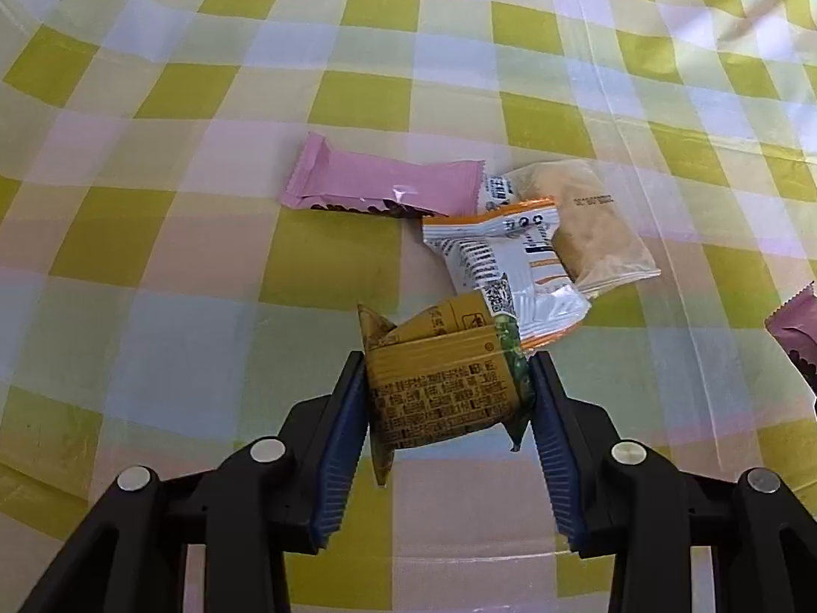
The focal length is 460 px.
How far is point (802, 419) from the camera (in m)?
0.183
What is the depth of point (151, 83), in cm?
23.6
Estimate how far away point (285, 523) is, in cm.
6.2
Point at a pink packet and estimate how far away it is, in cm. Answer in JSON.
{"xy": [330, 178], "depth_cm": 19.6}
